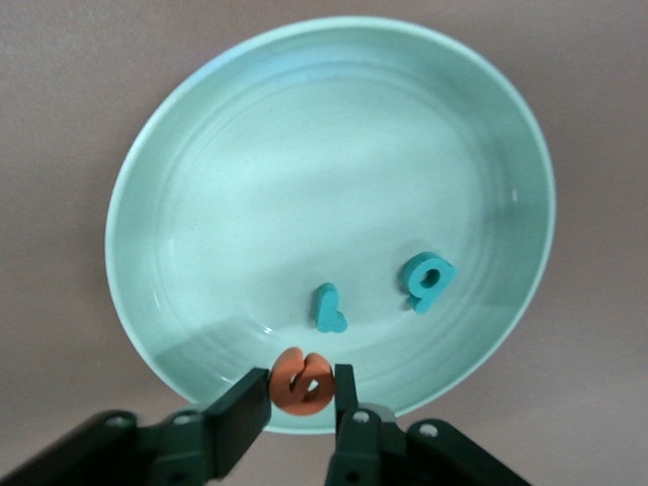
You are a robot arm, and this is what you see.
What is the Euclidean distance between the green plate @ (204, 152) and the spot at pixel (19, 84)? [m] 0.070 meters
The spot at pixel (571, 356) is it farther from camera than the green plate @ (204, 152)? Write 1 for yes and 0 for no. 1
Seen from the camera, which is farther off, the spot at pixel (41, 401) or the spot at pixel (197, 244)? The spot at pixel (41, 401)
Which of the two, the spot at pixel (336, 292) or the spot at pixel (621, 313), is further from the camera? The spot at pixel (621, 313)
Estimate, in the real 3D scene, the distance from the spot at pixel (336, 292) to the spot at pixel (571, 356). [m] 0.182 meters
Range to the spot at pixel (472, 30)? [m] 0.167 meters
